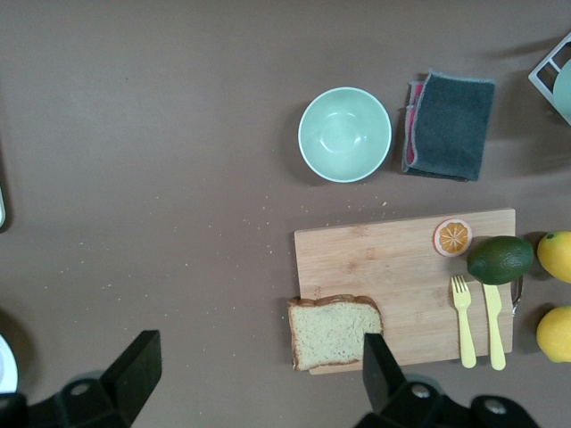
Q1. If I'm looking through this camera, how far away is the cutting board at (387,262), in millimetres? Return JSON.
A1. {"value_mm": 520}

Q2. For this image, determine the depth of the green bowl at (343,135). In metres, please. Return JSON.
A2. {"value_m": 0.479}

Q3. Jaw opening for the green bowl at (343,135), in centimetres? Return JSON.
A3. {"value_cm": 12.0}

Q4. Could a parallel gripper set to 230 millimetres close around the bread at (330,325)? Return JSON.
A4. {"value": true}

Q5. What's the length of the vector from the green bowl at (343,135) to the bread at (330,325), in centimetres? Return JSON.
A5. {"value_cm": 28.0}

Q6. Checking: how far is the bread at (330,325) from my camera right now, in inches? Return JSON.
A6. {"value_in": 20.4}

